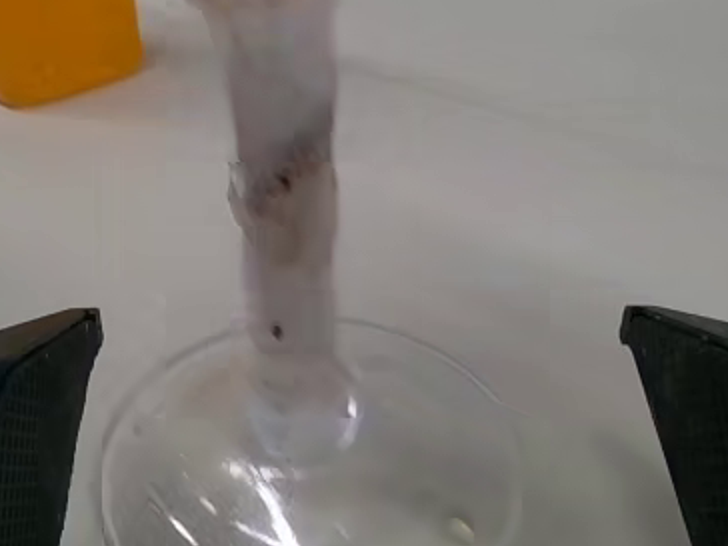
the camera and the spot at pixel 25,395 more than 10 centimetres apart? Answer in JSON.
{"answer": false}
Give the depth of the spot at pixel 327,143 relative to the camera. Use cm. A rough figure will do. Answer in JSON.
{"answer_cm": 9}
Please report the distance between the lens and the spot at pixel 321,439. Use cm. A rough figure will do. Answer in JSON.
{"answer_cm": 14}
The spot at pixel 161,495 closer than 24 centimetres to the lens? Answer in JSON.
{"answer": true}
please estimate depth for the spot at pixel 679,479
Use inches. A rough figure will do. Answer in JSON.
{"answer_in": 4}
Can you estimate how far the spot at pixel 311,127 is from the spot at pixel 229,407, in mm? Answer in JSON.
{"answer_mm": 73}
